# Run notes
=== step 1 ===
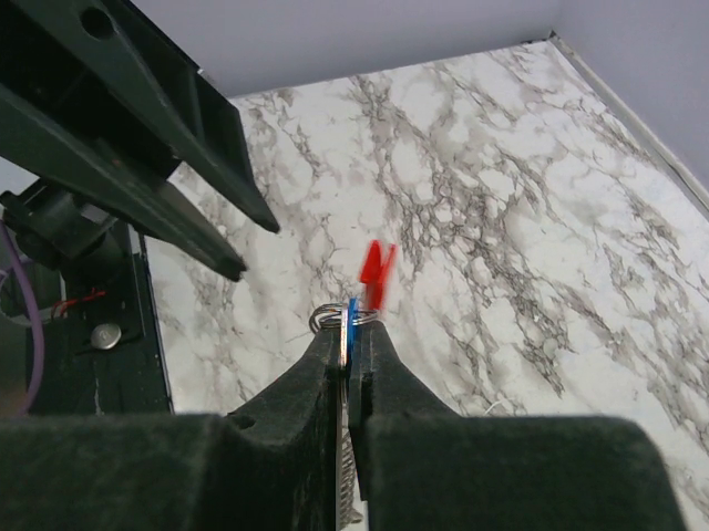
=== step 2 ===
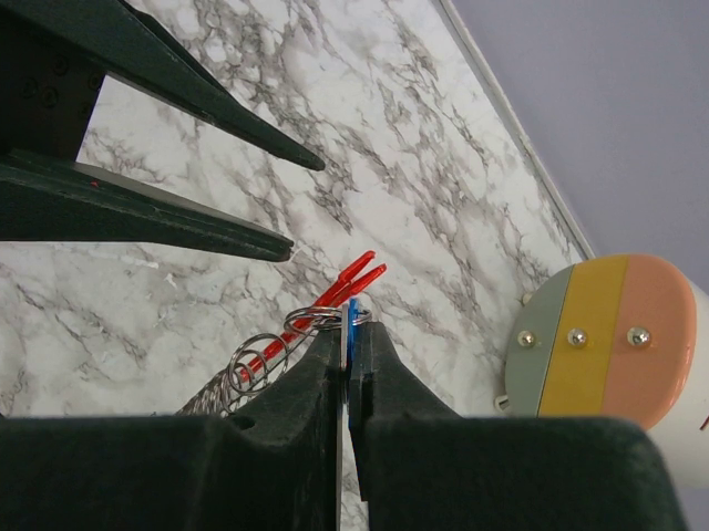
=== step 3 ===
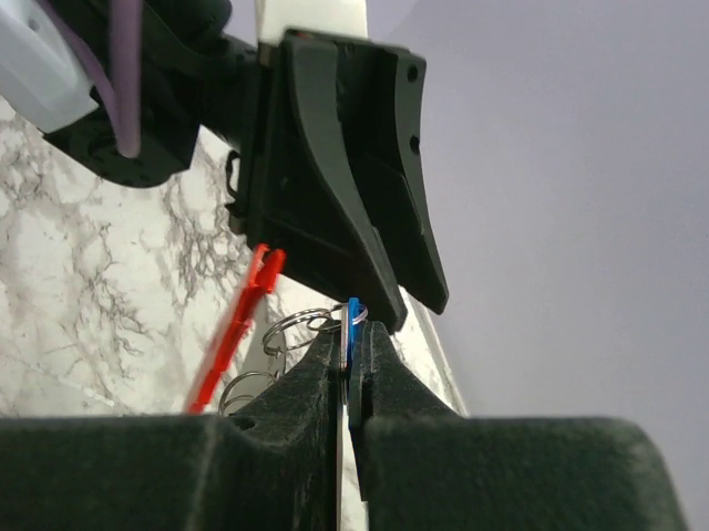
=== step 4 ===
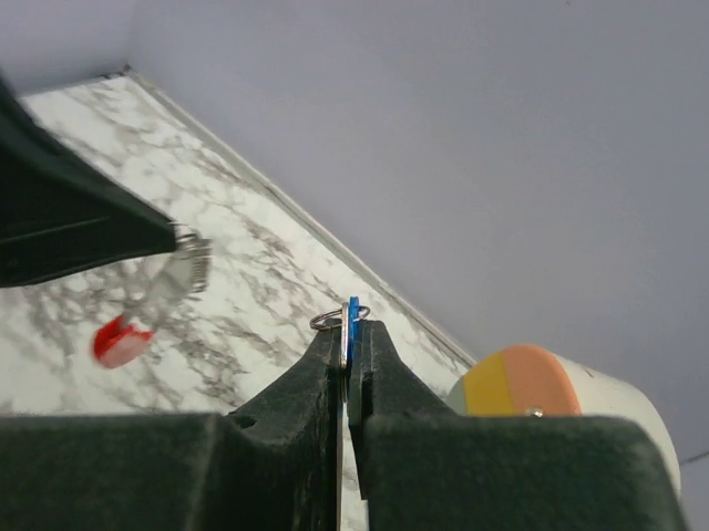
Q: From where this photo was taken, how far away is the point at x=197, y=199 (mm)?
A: Roughly 753 mm.
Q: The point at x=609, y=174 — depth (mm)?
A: Roughly 613 mm.
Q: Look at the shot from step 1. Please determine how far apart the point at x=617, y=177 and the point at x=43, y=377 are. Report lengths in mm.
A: Roughly 738 mm.
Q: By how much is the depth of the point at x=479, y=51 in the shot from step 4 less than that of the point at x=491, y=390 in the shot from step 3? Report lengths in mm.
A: 232 mm.
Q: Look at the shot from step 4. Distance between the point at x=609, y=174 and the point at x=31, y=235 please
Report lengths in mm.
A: Roughly 628 mm.
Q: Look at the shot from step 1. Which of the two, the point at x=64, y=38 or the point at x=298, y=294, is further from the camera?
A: The point at x=298, y=294.
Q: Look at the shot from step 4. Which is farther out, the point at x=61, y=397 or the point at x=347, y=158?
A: The point at x=347, y=158.
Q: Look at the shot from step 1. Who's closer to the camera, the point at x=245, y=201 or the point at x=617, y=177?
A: The point at x=245, y=201.
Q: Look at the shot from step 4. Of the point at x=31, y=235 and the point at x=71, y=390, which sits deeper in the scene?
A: The point at x=71, y=390.
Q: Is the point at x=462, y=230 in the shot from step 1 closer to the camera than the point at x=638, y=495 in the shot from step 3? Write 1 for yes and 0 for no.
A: 0
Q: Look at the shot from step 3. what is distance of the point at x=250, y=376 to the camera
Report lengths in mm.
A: Roughly 644 mm.
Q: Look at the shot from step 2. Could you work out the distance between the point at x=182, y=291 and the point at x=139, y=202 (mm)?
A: Roughly 395 mm.
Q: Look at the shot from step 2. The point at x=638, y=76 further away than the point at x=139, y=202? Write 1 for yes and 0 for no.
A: 1
